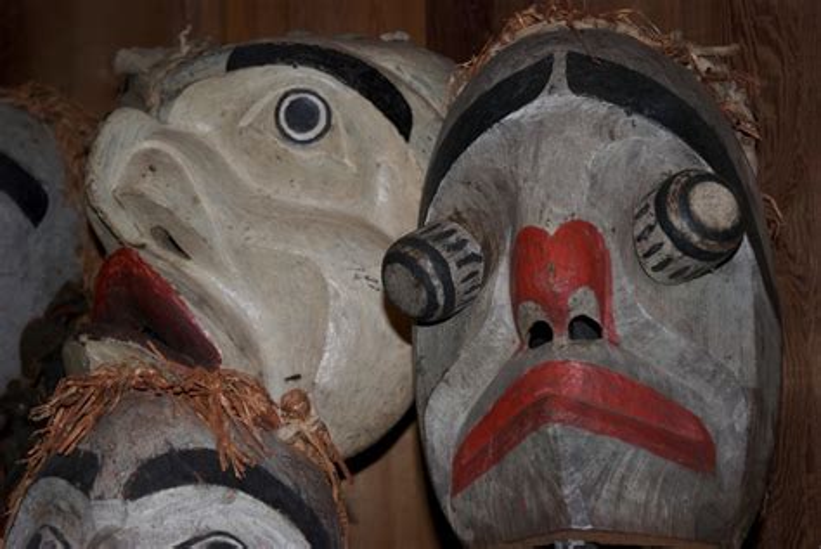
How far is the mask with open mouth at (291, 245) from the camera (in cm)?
134.8
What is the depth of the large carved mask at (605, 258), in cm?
114.0
